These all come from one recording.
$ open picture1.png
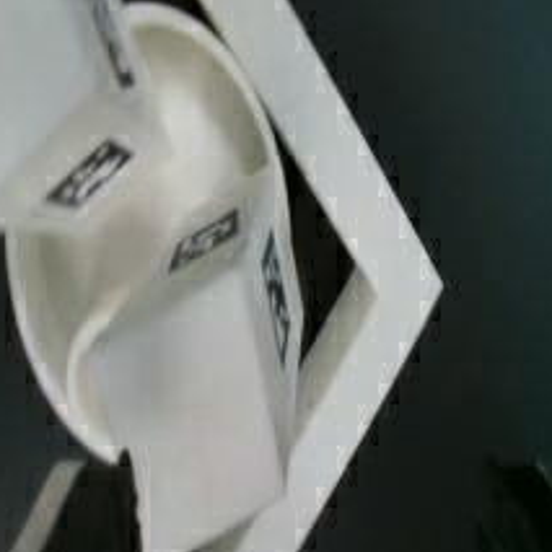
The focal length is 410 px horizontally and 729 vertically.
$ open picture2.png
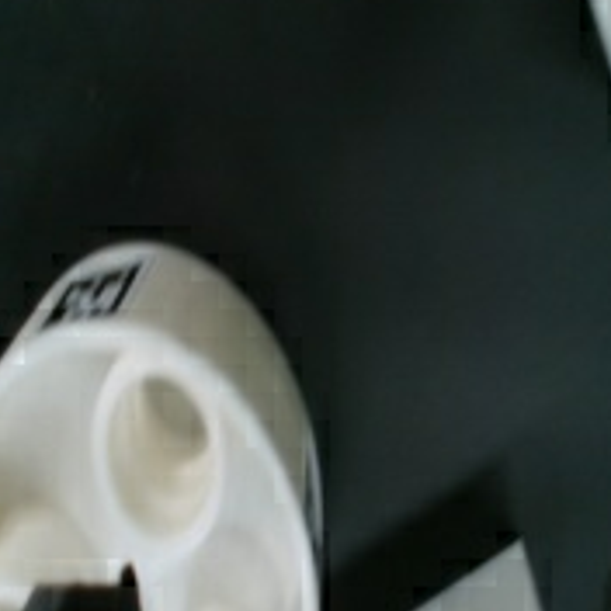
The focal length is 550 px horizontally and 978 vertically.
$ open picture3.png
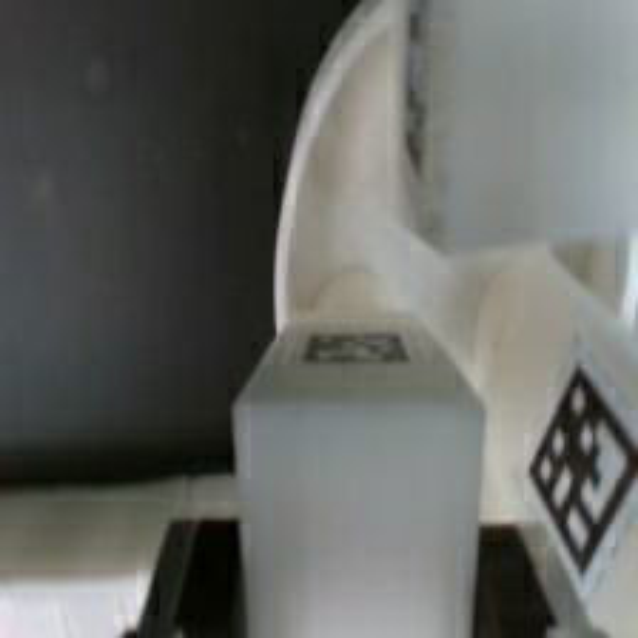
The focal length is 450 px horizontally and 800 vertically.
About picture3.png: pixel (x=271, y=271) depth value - 16.0 centimetres
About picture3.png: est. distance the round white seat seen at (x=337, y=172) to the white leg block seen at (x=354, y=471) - 7.9 centimetres
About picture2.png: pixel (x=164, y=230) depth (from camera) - 15.4 centimetres
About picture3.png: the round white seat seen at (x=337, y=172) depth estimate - 13.8 centimetres
